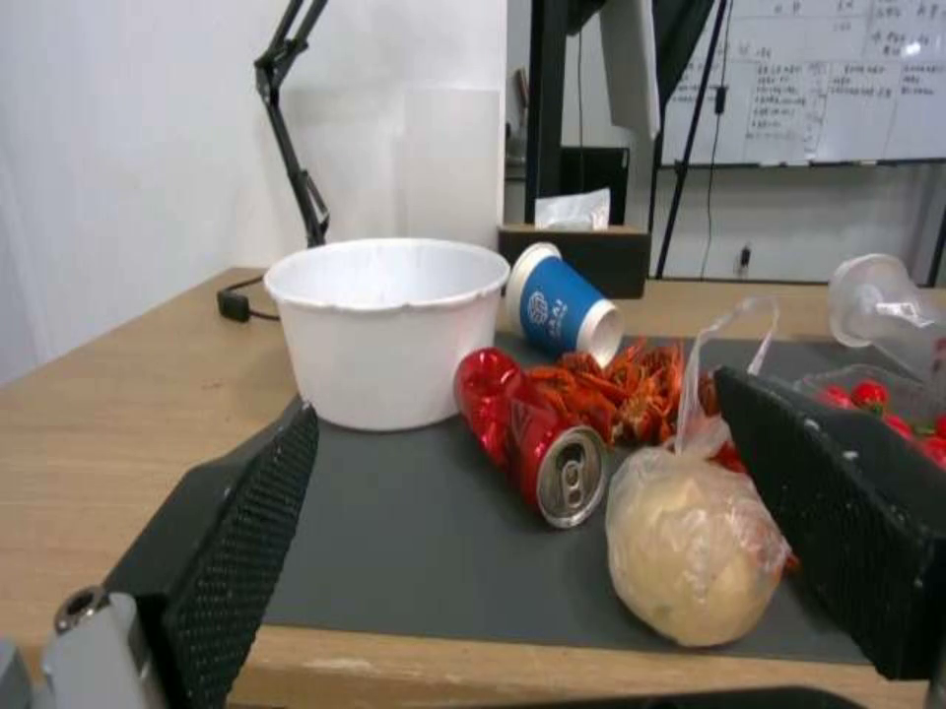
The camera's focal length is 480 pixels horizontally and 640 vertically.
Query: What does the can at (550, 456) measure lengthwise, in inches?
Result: About 5.2 in, I think.
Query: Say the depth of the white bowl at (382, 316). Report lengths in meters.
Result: 0.359 m.
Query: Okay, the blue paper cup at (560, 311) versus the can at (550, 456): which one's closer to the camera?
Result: Pretty sure it's the can.
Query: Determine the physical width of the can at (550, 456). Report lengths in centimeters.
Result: About 5.4 cm across.
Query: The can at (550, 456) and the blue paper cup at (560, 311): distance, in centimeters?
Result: roughly 23.3 cm
